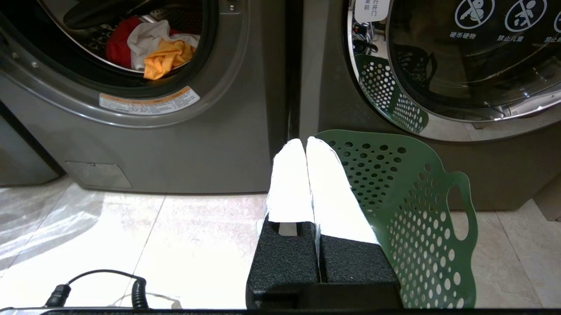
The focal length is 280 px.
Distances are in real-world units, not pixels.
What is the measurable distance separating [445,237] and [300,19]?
1.529 ft

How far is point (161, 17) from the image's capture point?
957mm

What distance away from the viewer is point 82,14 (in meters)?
0.758

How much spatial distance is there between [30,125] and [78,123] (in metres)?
0.134

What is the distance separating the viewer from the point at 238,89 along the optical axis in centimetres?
59.8

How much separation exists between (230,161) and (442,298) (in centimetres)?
54.6

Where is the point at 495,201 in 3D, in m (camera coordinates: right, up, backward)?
(0.584, -0.122, -0.775)

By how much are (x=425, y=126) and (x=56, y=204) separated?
1.041 m

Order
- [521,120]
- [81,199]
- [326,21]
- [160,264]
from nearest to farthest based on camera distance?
[326,21]
[521,120]
[160,264]
[81,199]

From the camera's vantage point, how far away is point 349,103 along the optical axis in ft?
1.906

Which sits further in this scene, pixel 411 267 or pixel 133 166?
pixel 133 166

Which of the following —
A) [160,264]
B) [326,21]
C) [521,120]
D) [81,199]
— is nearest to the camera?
[326,21]

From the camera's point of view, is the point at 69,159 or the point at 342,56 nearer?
the point at 342,56

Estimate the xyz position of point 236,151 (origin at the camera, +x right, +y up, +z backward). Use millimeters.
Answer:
(-119, 14, -731)

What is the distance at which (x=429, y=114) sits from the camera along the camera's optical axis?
1.846 ft

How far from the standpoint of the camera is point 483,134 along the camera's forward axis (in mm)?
589

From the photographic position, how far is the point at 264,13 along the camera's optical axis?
1.609 feet

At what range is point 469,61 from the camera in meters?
0.494

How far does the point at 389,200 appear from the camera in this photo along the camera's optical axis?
0.730m

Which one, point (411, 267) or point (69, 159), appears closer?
point (411, 267)

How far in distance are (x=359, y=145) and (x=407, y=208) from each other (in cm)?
19.5

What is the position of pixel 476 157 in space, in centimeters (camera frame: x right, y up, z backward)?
(44.5, -0.2, -65.1)

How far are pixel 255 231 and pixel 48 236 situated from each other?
1.909 ft
